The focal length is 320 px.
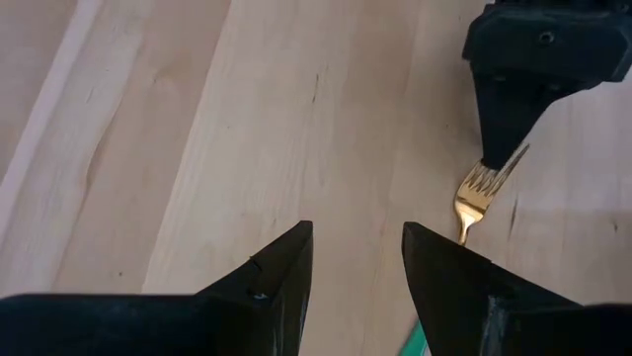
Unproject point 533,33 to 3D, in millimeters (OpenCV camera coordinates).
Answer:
(83, -57, 122)

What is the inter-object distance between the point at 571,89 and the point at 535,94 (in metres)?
0.018

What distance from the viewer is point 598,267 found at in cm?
24.1

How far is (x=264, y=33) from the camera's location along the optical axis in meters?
0.232

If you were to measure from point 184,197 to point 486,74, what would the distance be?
198 mm

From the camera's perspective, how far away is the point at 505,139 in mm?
200

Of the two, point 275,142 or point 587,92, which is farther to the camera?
point 587,92

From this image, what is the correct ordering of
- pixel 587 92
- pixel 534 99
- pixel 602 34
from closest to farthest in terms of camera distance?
pixel 602 34 < pixel 534 99 < pixel 587 92

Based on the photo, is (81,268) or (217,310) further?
(81,268)

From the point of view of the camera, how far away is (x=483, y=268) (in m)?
0.070

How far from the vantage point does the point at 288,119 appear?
8.81 inches

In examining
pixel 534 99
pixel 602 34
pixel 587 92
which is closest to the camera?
pixel 602 34

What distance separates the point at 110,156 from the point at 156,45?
82mm

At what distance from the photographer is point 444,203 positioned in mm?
231

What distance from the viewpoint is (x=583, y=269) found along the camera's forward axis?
239 millimetres

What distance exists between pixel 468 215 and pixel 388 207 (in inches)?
2.39

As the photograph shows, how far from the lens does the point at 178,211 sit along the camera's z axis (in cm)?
20.2

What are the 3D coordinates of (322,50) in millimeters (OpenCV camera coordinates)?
(3, -97, 237)

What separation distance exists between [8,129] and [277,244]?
0.216 metres

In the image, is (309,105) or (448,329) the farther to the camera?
(309,105)

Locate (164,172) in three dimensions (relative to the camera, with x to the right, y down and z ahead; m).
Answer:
(-0.099, -0.006, 0.205)

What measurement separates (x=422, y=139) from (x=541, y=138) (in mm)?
103

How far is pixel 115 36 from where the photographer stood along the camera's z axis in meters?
0.215
